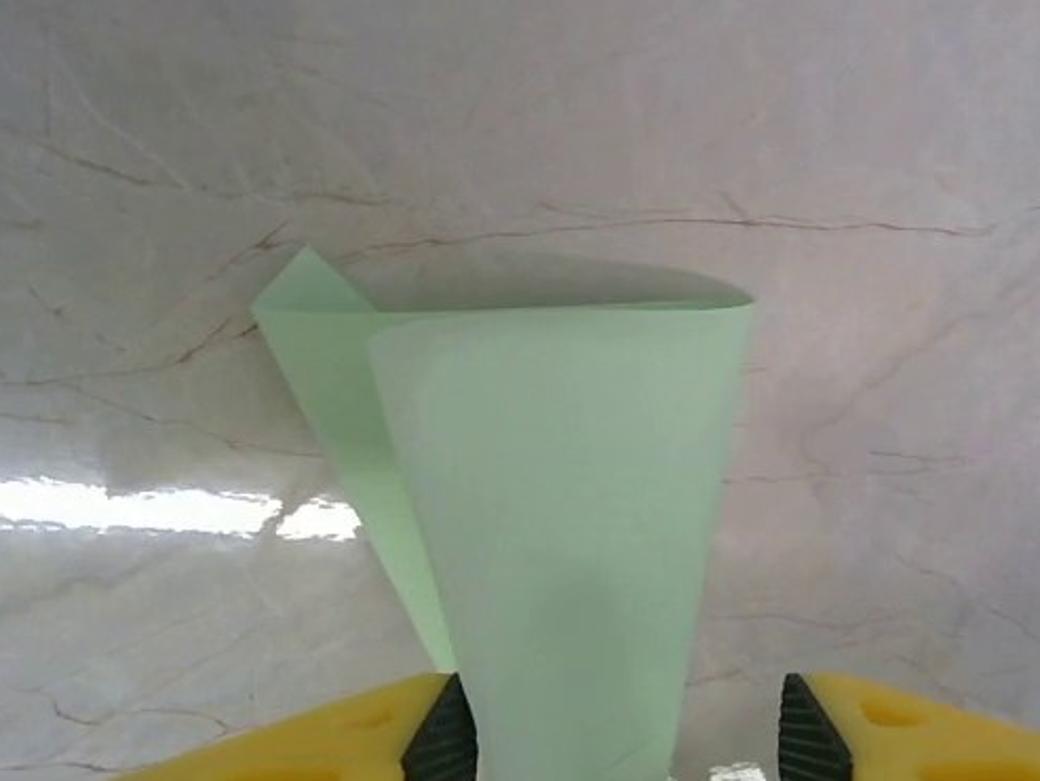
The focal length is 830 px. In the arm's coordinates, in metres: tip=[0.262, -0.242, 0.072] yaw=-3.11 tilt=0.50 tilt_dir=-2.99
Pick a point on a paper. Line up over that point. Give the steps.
Paper: at (557, 435)
Spot straight below the gripper: (463, 502)
Gap right in the picture ~ 0.017 m
Gap up in the picture ~ 0.008 m
Picture right, in the arm's axes = (cos(yaw), sin(yaw)) = (cos(-3.11), sin(-3.11)) = (-1.000, -0.032)
Picture up, in the arm's axes = (-sin(yaw), cos(yaw)) = (0.032, -1.000)
Move = gap right * picture right + gap up * picture up = 0.017 * (-1.000, -0.032) + 0.008 * (0.032, -1.000) = (-0.017, -0.009) m
New position = tip + move = (0.262, -0.242) + (-0.017, -0.009) = (0.245, -0.251) m
Distance to move = sqrt((-0.017)**2 + (-0.009)**2) = 0.019 m
Lined up already (within 0.02 m)? 0.019 < 0.02, so yes
